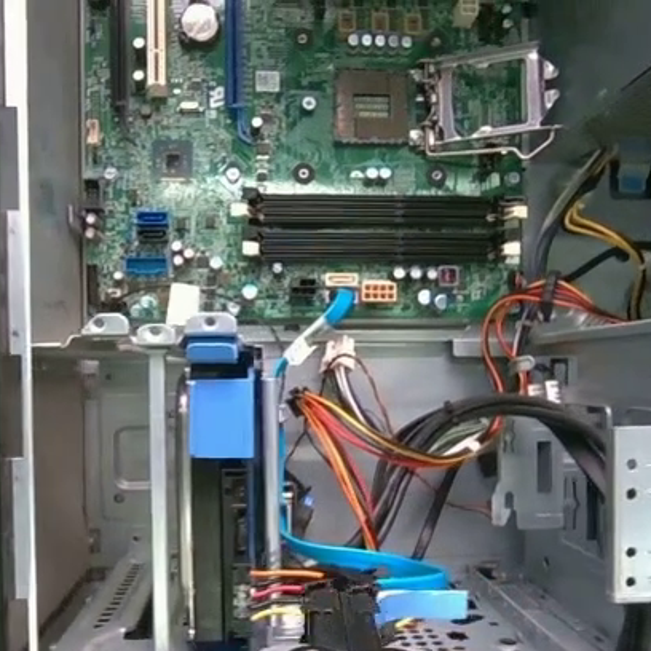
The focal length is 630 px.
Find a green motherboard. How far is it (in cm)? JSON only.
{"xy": [190, 160], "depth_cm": 34.2}
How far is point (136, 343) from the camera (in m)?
0.208
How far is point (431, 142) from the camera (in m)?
0.347
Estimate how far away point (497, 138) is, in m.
0.342
